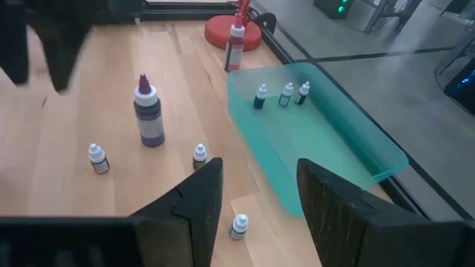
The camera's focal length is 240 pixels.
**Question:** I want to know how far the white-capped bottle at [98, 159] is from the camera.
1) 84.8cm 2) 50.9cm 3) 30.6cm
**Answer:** 3

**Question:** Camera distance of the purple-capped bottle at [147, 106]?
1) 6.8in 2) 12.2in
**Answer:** 2

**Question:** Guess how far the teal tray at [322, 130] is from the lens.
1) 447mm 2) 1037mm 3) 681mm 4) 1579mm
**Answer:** 1

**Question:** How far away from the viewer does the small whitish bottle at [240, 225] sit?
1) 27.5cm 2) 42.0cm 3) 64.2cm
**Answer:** 1

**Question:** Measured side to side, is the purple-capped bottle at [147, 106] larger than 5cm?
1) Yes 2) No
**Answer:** 2

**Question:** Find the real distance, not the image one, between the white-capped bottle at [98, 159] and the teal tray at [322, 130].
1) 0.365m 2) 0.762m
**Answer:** 1

